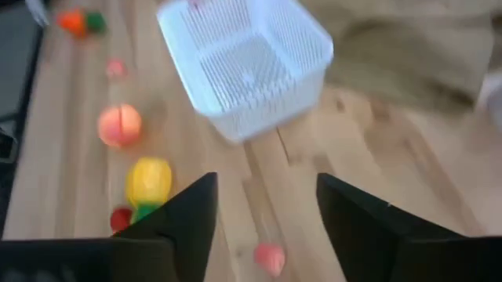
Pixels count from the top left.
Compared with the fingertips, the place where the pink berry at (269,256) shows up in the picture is lower.
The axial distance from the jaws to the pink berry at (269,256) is 4 inches.
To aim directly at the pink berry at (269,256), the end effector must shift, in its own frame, down.
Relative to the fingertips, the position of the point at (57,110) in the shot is higher.
